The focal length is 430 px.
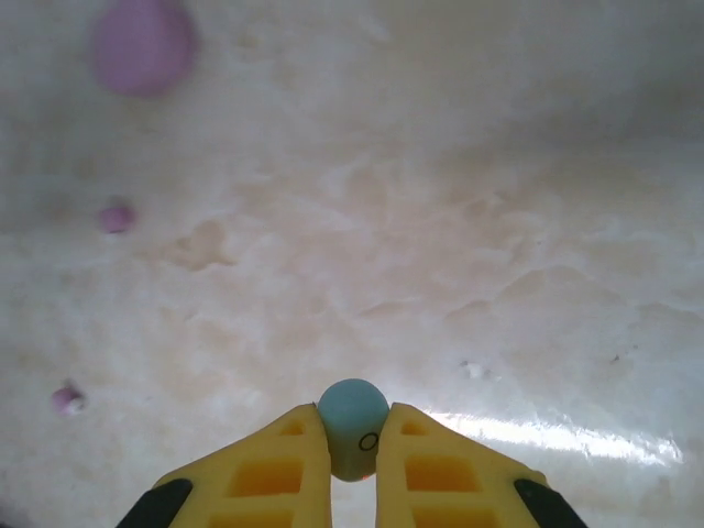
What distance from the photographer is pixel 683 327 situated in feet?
0.476

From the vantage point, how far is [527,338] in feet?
0.558

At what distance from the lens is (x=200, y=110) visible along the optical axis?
0.751 ft

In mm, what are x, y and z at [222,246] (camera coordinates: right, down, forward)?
(-71, -12, 238)

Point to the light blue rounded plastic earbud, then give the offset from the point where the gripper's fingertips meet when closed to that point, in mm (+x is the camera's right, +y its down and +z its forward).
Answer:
(352,413), offset (-1, -8, -11)

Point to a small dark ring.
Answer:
[369,441]

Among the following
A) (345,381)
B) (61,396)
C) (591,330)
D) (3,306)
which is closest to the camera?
(345,381)

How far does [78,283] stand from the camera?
12.30 inches

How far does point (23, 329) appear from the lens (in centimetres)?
36.4

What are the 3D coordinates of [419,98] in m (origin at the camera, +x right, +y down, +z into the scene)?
(0.027, -0.069, 0.174)

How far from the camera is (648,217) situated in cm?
14.5

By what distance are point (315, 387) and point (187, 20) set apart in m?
0.199

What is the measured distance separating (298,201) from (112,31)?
0.127 m

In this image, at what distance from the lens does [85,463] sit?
0.354m

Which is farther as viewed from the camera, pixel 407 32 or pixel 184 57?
pixel 184 57

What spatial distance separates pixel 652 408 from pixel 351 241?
5.25 inches

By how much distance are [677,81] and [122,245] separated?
29.4cm

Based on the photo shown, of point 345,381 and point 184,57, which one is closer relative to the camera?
point 345,381

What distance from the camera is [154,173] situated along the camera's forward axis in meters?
0.254
